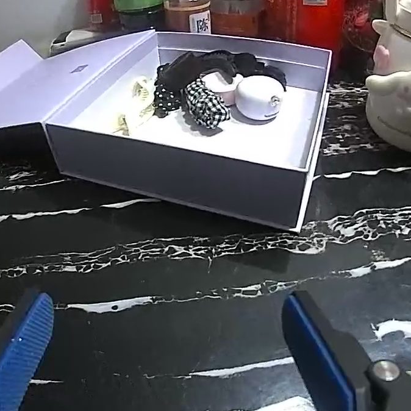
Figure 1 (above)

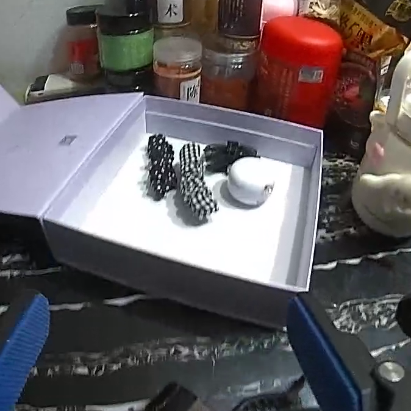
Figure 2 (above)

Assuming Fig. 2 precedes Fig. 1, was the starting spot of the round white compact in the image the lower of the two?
Yes.
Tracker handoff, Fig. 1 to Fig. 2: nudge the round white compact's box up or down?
Down.
